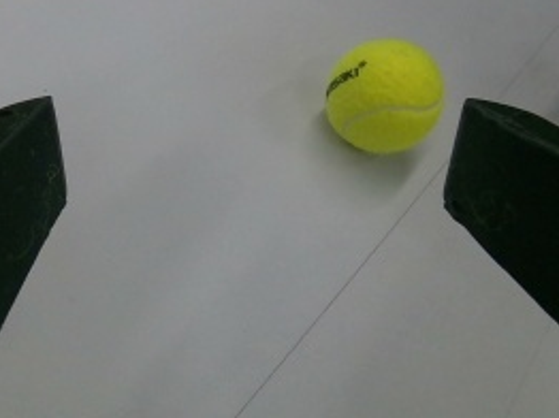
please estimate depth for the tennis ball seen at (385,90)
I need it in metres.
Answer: ~0.243 metres
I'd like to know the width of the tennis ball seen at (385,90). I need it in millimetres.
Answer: ~61 millimetres
